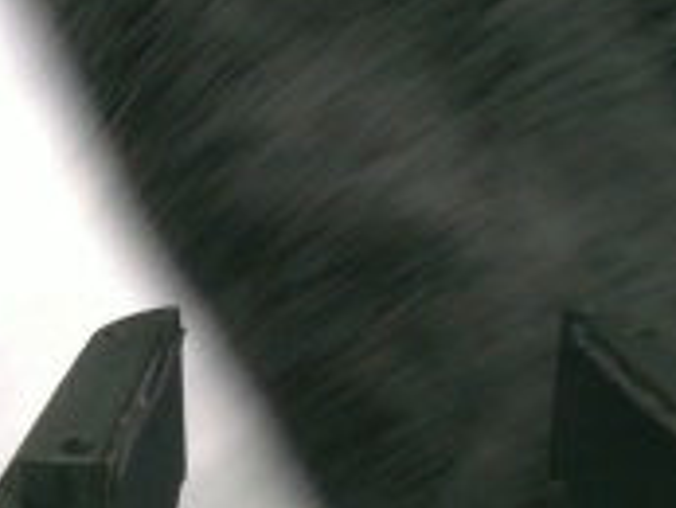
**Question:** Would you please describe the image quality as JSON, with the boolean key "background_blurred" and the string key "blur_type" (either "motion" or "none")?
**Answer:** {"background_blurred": true, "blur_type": "motion"}

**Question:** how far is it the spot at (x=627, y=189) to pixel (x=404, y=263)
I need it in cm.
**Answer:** ~4.6cm.

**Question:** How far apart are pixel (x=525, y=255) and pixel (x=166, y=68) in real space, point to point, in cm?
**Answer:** ~7.2cm.

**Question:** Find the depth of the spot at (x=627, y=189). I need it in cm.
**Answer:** ~15.4cm.

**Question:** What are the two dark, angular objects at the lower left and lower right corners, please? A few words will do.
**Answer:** The gripper's fingers

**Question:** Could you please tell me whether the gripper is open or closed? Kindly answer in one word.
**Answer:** Open

